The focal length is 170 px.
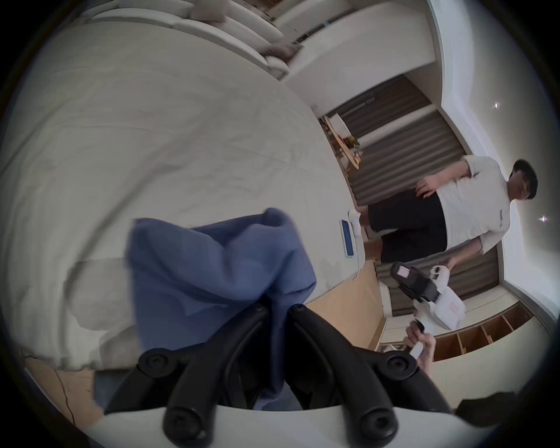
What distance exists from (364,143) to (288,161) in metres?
3.143

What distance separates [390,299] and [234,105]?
3.380 m

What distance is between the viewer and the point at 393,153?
241.1cm

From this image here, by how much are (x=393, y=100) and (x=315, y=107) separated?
2.121m

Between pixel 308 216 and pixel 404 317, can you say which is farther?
pixel 404 317

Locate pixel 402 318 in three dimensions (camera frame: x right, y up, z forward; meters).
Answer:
(2.091, -1.605, 2.027)

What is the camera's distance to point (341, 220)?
2.121 feet

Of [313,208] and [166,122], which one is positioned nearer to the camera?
[166,122]

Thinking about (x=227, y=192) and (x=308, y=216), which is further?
(x=308, y=216)

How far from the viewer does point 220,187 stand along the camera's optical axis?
0.923 ft

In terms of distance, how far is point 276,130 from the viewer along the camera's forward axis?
49.7cm

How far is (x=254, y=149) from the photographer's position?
1.257 feet

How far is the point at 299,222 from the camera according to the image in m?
0.431

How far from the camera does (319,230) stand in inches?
19.61

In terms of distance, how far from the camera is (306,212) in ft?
1.538

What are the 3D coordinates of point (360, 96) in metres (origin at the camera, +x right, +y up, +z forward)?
(1.770, 2.806, 2.633)

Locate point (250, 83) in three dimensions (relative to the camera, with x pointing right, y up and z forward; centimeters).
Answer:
(-12.1, 56.8, 50.1)

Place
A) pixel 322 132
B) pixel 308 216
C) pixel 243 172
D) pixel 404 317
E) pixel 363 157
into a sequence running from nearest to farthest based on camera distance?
pixel 243 172, pixel 308 216, pixel 322 132, pixel 404 317, pixel 363 157

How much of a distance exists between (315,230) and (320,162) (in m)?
0.360

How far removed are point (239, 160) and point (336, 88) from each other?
206.2 centimetres

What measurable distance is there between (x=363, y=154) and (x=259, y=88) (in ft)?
9.831

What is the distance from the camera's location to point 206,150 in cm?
27.7

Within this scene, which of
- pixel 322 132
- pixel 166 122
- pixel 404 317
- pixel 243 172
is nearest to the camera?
pixel 166 122
